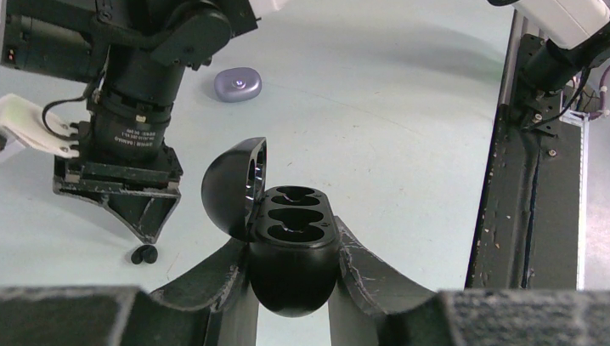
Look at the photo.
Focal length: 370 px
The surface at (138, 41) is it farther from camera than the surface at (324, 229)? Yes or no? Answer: yes
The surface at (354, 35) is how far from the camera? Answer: about 59.0 cm
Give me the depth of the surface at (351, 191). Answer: about 45.5 cm
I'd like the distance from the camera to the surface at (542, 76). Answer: about 53.5 cm
